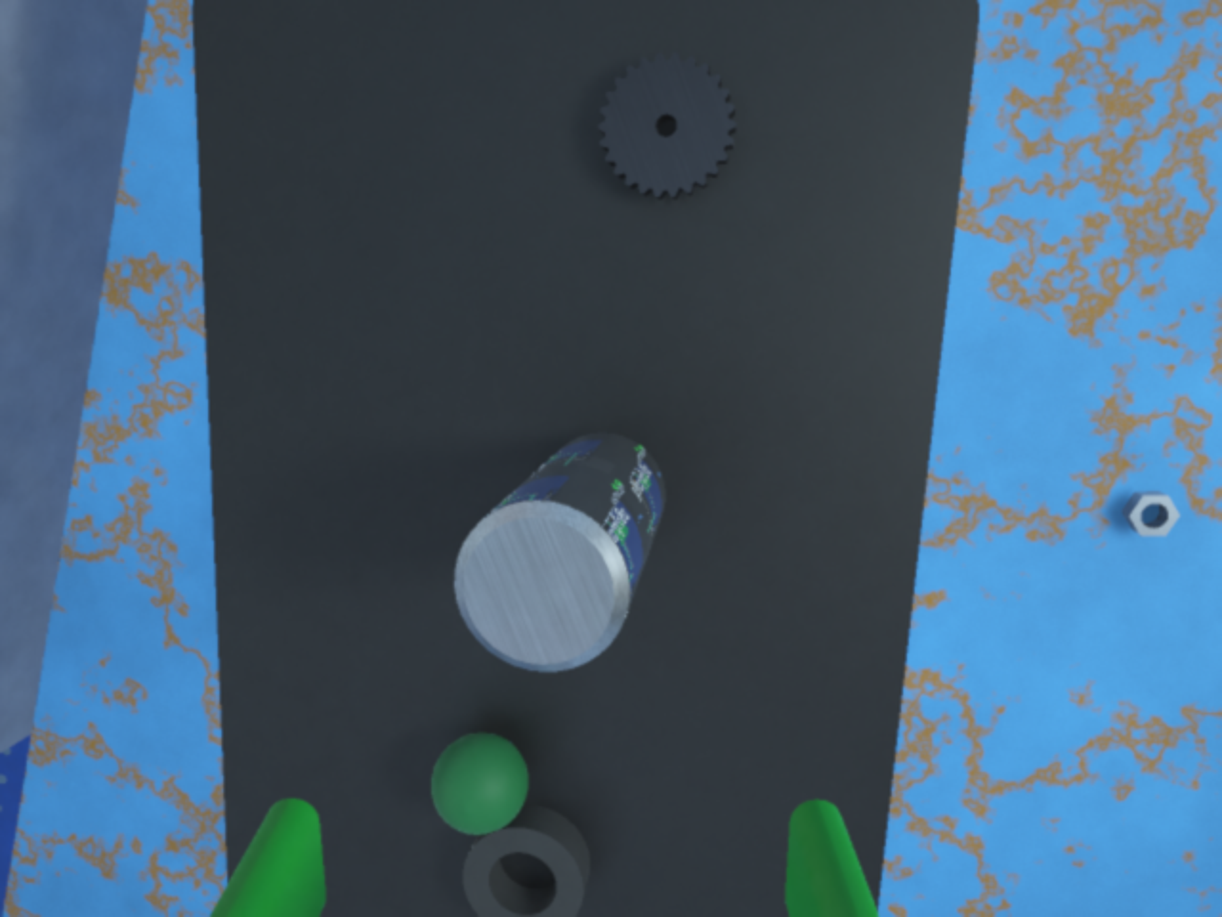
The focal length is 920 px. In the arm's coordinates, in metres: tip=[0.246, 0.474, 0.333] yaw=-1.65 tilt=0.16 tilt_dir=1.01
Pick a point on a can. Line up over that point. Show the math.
Can: at (562, 554)
Where the gripper would land: (672, 502)
Offset right in the picture ≈ -0.022 m
Offset up in the picture ≈ 0.015 m, after correcting for the viewing angle (in raw pixels, the point is below the landing spot)
Picture right, in the arm's axes = (cos(yaw), sin(yaw)) = (cos(-1.65), sin(-1.65)) = (-0.079, -0.997)
Picture up, in the arm's axes = (-sin(yaw), cos(yaw)) = (0.997, -0.079)
Move = offset right · picture right + offset up · picture up = -0.022 · (-0.079, -0.997) + 0.015 · (0.997, -0.079) = (0.017, 0.021) m
New position = tip + move = (0.246, 0.474) + (0.017, 0.021) = (0.263, 0.495) m
Distance to move = √(0.017² + 0.021²) = 0.027 m
Lined up already (within 0.02 m)? 0.027 ≥ 0.02, so no
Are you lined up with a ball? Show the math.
Ball: at (480, 784)
Where the gripper would land: (672, 502)
Offset right in the picture ≈ -0.077 m
Offset up in the picture ≈ -0.116 m
Picture right, in the arm's axes = (cos(yaw), sin(yaw)) = (cos(-1.65), sin(-1.65)) = (-0.079, -0.997)
Picture up, in the arm's axes = (-sin(yaw), cos(yaw)) = (0.997, -0.079)
Move = offset right · picture right + offset up · picture up = -0.077 · (-0.079, -0.997) + (-0.116) · (0.997, -0.079) = (-0.110, 0.086) m
New position = tip + move = (0.246, 0.474) + (-0.110, 0.086) = (0.136, 0.560) m
Distance to move = √((-0.110)² + 0.086²) = 0.140 m
Lined up (within 0.02 m)? 0.140 ≥ 0.02, so no
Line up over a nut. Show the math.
Nut: at (1159, 522)
Where the gripper would land: (672, 502)
Offset right in the picture ≈ 0.194 m
Offset up in the picture ≈ -0.001 m
Picture right, in the arm's axes = (cos(yaw), sin(yaw)) = (cos(-1.65), sin(-1.65)) = (-0.079, -0.997)
Picture up, in the arm's axes = (-sin(yaw), cos(yaw)) = (0.997, -0.079)
Move = offset right · picture right + offset up · picture up = 0.194 · (-0.079, -0.997) + (-0.001) · (0.997, -0.079) = (-0.016, -0.193) m
New position = tip + move = (0.246, 0.474) + (-0.016, -0.193) = (0.230, 0.281) m
Distance to move = √((-0.016)² + (-0.193)²) = 0.194 m
Lined up already (within 0.02 m)? 0.194 ≥ 0.02, so no
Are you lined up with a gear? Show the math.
Gear: at (659, 104)
Where the gripper would land: (672, 502)
Offset right in the picture ≈ -0.006 m
Offset up in the picture ≈ 0.160 m
Picture right, in the arm's axes = (cos(yaw), sin(yaw)) = (cos(-1.65), sin(-1.65)) = (-0.079, -0.997)
Picture up, in the arm's axes = (-sin(yaw), cos(yaw)) = (0.997, -0.079)
Move = offset right · picture right + offset up · picture up = -0.006 · (-0.079, -0.997) + 0.160 · (0.997, -0.079) = (0.160, -0.007) m
New position = tip + move = (0.246, 0.474) + (0.160, -0.007) = (0.406, 0.467) m
Distance to move = √(0.160² + (-0.007)²) = 0.160 m
Lined up (within 0.02 m)? 0.160 ≥ 0.02, so no
